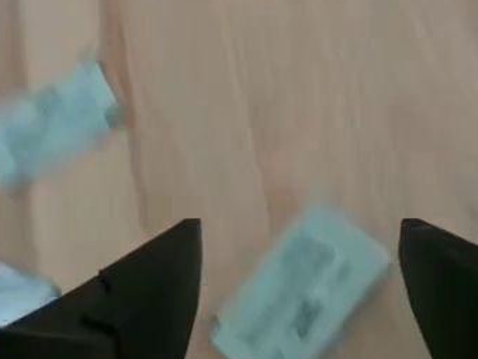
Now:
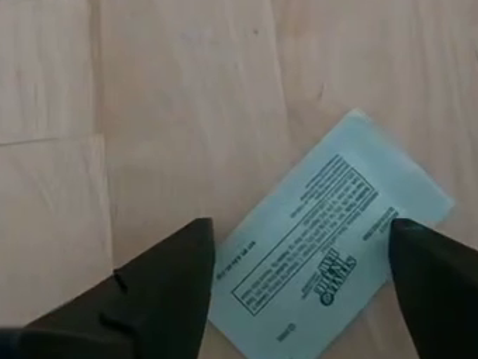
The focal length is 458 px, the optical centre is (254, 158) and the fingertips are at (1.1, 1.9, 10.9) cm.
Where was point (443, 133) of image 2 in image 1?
[383, 208]
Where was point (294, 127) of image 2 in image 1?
[273, 212]
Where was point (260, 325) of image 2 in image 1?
[258, 356]
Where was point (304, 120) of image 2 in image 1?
[280, 208]
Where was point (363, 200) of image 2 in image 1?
[325, 261]
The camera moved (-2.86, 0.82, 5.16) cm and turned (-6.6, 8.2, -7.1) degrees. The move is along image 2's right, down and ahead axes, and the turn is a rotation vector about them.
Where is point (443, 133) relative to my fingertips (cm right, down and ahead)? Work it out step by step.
Same point in image 1: (383, 208)
Lens distortion: small
Without the rotation = (383, 208) rotated by (6.6, -8.2, 7.1) degrees = (310, 165)
Disparity in x = 310 − 443 = -133 px
Pixels from centre = 310 − 254 = 56 px
Depth = (focal length × move right − pixels from centre × move ahead) ÷ disparity = (458 × (-2.86) − 56 × 5.16) ÷ (-133) = (-1309.88 − 288.96) ÷ (-133) = -1598.84 ÷ (-133) = 12.0 cm
Right of the camera = (x − centre x) × depth ÷ focal length = (443 − 254) × 12.0 ÷ 458 = 5.0 cm
Down from the camera = (y − centre y) × depth ÷ focal length = (133 − 158) × 12.0 ÷ 458 = -0.7 cm
From the fingertips = (right, down, depth) − fingertips = (5.0, -0.7, 12.0) − (1.1, 1.9, 10.9) = (3.9, -2.6, 1.1) cm
Is that point where the fingertips would close? no
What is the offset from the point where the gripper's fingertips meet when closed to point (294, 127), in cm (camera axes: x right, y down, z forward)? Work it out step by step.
Same point in image 1: (273, 212)
Lens distortion: small
Without the rotation = (273, 212) rotated by (6.6, -8.2, 7.1) degrees = (204, 157)
Disparity in x = 204 − 294 = -90 px
Pixels from centre = 204 − 254 = -50 px
Depth = (focal length × move right − pixels from centre × move ahead) ÷ disparity = (458 × (-2.86) − (-50) × 5.16) ÷ (-90) = (-1309.88 − (-258)) ÷ (-90) = -1051.88 ÷ (-90) = 11.7 cm
Right of the camera = (x − centre x) × depth ÷ focal length = (294 − 254) × 11.7 ÷ 458 = 1.0 cm
Down from the camera = (y − centre y) × depth ÷ focal length = (127 − 158) × 11.7 ÷ 458 = -0.8 cm
From the fingertips = (right, down, depth) − fingertips = (1.0, -0.8, 11.7) − (1.1, 1.9, 10.9) = (-0.1, -2.7, 0.8) cm
Is that point where the fingertips would close? no
